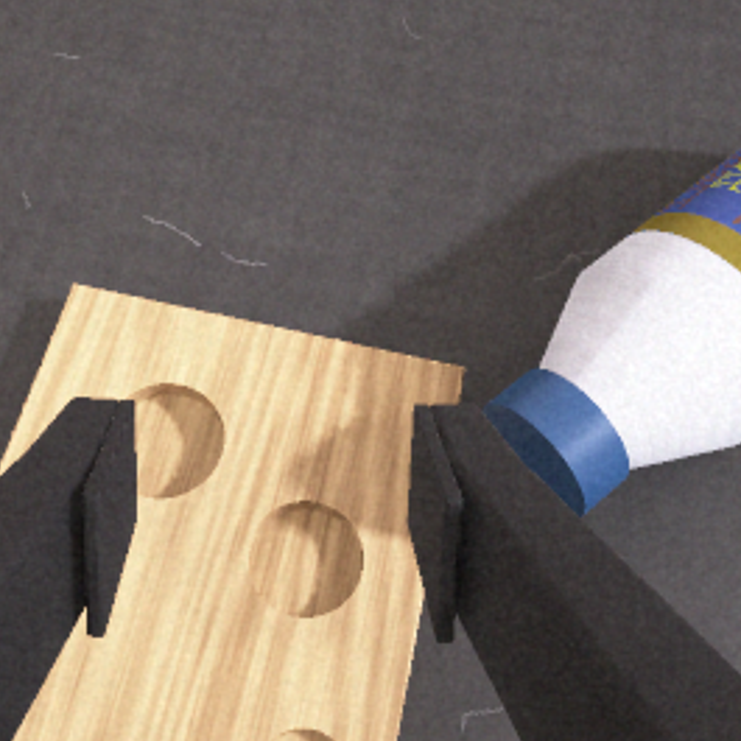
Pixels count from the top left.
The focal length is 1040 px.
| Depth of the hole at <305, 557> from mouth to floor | 0.006m |
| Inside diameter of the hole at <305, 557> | 0.026m |
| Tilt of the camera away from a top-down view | 25 degrees |
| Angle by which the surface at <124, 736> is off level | 0 degrees |
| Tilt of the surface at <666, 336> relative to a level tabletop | 25 degrees |
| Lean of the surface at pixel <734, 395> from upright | 35 degrees |
